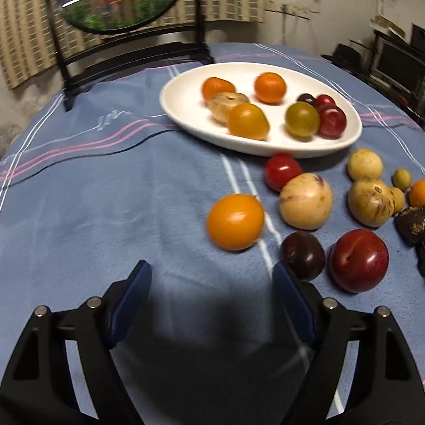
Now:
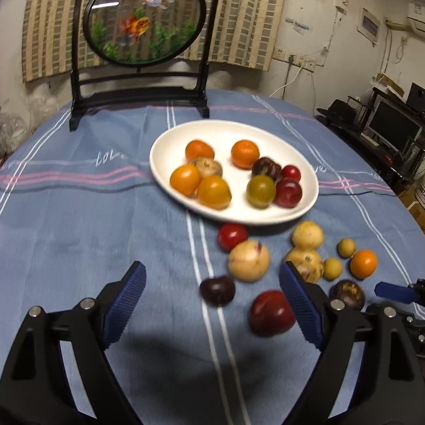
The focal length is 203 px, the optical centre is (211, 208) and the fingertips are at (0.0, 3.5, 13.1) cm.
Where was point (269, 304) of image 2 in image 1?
[359, 249]
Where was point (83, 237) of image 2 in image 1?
[92, 210]
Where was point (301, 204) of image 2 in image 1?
[348, 133]
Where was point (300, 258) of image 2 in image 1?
[369, 188]
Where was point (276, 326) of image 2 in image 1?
[369, 276]
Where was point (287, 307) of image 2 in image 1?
[380, 250]
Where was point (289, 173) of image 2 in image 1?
[324, 102]
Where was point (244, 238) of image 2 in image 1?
[297, 172]
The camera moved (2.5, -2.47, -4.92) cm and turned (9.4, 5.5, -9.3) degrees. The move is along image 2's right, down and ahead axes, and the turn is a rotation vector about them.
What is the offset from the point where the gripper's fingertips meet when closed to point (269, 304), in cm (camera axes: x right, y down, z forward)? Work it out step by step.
Match in image 1: (359, 249)
Lens distortion: too large to triangulate
Depth by eye ≈ 14.4 cm
Right of the camera ≈ 4.6 cm
Down from the camera ≈ 7.6 cm
Offset = (right, down, depth) - fingertips = (4.6, 7.6, 14.4) - (0.0, 3.5, 13.1) = (4.6, 4.1, 1.3) cm
Between the fingers? no
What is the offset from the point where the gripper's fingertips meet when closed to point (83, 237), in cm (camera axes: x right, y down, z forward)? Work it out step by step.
Match in image 1: (92, 210)
Lens distortion: too large to triangulate
Depth by eye ≈ 19.3 cm
Right of the camera ≈ -14.4 cm
Down from the camera ≈ 3.2 cm
Offset = (right, down, depth) - fingertips = (-14.4, 3.2, 19.3) - (0.0, 3.5, 13.1) = (-14.4, -0.3, 6.2) cm
Between the fingers? no
